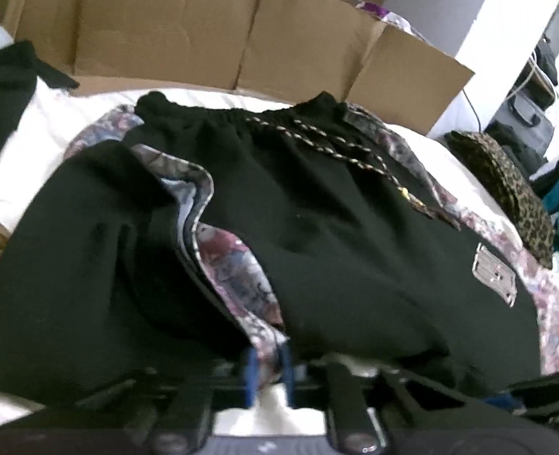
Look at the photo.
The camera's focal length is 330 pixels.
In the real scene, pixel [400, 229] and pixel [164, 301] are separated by 245 mm, point to point.
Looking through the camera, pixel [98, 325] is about 138 mm away.
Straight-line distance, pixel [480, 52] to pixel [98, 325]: 800 mm.
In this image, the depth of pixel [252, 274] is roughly 180 mm.
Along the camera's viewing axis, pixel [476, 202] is 516 mm out.
